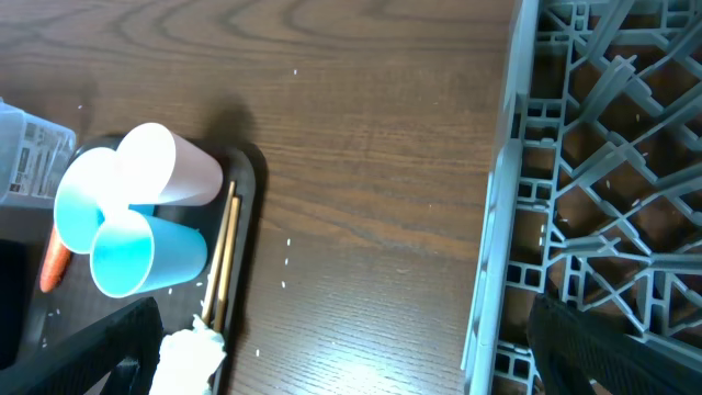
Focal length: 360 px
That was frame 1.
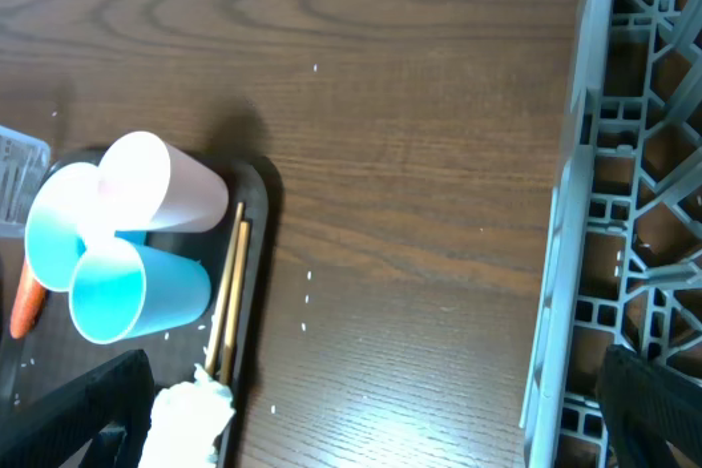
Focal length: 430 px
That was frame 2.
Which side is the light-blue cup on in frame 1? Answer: left
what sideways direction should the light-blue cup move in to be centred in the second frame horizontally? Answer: right
